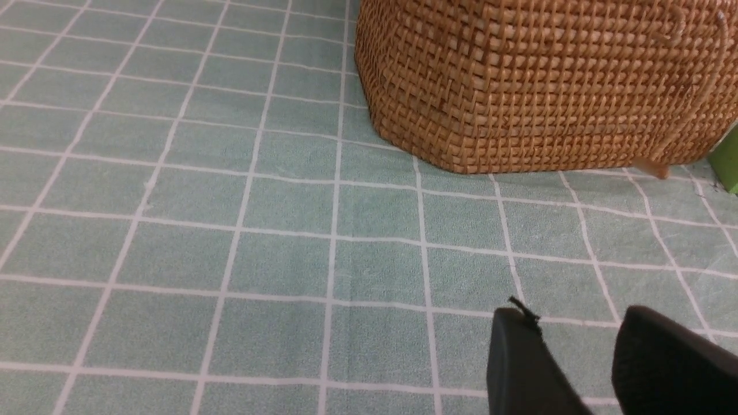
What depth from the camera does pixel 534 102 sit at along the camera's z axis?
0.940ft

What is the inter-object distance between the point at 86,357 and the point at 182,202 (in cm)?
8.9

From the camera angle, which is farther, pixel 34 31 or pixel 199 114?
pixel 34 31

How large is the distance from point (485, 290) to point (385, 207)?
0.230 ft

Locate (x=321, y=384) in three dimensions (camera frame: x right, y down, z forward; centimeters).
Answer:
(-2.0, 6.8, 20.9)

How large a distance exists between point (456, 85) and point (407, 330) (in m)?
0.13

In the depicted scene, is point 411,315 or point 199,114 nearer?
point 411,315

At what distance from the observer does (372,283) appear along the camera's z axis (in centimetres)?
24.8

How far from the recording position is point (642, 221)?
1.025ft

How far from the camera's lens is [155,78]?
1.102 ft

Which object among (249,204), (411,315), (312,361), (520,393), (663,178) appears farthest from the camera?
(663,178)

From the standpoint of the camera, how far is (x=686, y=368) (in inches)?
3.71

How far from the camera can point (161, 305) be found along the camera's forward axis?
223 mm

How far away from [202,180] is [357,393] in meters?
0.14

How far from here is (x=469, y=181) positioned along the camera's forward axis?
31.2cm

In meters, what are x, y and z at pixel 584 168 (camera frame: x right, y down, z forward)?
(0.137, -0.029, 0.337)

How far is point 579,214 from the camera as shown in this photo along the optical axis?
307 mm

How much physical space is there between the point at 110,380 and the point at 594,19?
0.27 metres

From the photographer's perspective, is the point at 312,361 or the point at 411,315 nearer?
the point at 312,361

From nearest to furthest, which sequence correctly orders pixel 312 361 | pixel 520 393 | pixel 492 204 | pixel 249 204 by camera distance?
pixel 520 393
pixel 312 361
pixel 249 204
pixel 492 204

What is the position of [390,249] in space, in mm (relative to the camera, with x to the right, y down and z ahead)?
(10, 18, 264)

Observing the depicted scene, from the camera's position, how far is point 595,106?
299 millimetres

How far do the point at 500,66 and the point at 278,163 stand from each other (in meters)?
0.13
